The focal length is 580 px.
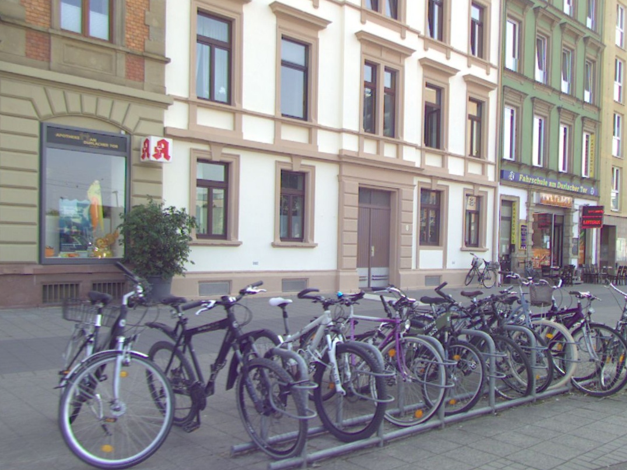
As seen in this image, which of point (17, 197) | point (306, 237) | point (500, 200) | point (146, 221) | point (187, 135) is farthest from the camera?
point (500, 200)

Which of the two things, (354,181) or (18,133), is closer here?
(18,133)

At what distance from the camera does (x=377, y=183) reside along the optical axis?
1799 cm

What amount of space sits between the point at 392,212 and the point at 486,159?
5.55 meters

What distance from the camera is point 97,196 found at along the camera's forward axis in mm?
12704

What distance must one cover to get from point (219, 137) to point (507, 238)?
14.1 metres

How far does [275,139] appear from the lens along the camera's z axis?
15.5 metres

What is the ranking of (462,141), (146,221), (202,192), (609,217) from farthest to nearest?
(609,217) > (462,141) > (202,192) > (146,221)

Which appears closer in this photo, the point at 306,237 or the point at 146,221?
the point at 146,221

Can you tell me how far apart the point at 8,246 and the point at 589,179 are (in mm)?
25707

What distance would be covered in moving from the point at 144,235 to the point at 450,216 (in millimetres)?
12278

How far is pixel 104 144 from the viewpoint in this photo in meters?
12.4

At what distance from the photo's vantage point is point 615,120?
96.9 ft

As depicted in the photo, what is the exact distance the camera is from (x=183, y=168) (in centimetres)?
1374

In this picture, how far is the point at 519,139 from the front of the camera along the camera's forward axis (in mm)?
23899

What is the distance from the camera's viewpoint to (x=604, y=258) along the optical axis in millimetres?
31076

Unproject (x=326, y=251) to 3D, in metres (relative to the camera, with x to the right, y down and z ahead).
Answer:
(0.37, 0.47, 16.78)

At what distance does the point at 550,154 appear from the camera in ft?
85.8

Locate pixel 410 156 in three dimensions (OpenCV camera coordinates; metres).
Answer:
(3.15, -2.45, 19.01)

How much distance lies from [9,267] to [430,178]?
531 inches

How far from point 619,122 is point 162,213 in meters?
26.9

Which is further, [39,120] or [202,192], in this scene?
[202,192]

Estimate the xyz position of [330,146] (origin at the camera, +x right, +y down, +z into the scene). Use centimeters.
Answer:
(51, -245, 1689)
